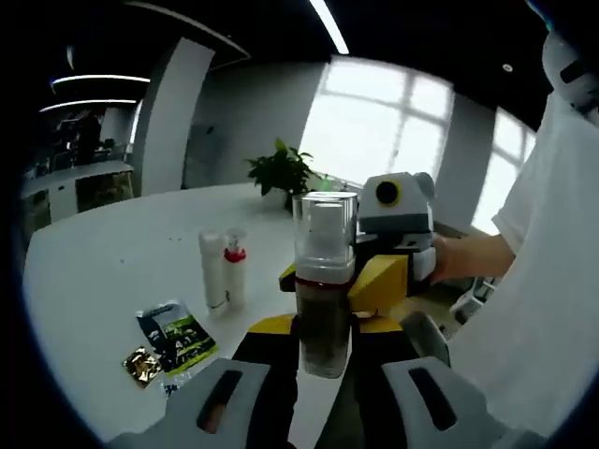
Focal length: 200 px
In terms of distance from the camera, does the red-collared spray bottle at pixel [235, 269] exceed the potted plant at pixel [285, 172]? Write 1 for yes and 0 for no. 0
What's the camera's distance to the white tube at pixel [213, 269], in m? 0.291 m.
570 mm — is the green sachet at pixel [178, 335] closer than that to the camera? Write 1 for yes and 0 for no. 1
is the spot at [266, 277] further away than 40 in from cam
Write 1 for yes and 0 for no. 0
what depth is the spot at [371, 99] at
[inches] 77.5 in.
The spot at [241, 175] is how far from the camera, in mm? 2654 mm.
